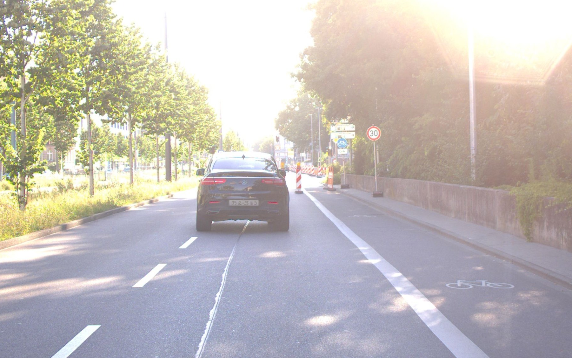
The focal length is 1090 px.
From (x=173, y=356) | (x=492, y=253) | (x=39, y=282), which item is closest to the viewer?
(x=173, y=356)

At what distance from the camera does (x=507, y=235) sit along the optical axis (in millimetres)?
20311

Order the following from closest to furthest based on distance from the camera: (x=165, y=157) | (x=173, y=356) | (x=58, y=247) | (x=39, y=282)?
(x=173, y=356)
(x=39, y=282)
(x=58, y=247)
(x=165, y=157)

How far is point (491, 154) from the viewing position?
2767cm

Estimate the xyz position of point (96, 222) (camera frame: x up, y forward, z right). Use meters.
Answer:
(-1.05, 26.56, -4.63)

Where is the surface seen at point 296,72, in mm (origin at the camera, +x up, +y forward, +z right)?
(6060, 62499, 604)

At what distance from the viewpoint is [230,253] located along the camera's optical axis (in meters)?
17.9

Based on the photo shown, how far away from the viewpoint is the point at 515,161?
2738 cm

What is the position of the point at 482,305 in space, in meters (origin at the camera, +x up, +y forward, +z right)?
(-1.33, 11.49, 2.08)

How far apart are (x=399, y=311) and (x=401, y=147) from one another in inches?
1453

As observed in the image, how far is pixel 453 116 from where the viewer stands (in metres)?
34.4

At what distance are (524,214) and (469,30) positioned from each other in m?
12.3

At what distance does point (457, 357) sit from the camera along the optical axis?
8391 mm

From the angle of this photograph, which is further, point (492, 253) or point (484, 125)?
point (484, 125)

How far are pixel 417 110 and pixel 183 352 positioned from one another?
3292cm

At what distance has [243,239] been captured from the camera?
21.2m

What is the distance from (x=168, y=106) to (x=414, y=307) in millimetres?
35902

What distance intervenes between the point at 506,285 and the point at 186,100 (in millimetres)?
44092

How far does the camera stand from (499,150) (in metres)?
28.2

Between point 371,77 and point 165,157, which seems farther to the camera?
point 165,157

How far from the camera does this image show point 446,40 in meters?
36.6

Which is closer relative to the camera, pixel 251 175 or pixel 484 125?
pixel 251 175

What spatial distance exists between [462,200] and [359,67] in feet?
76.2
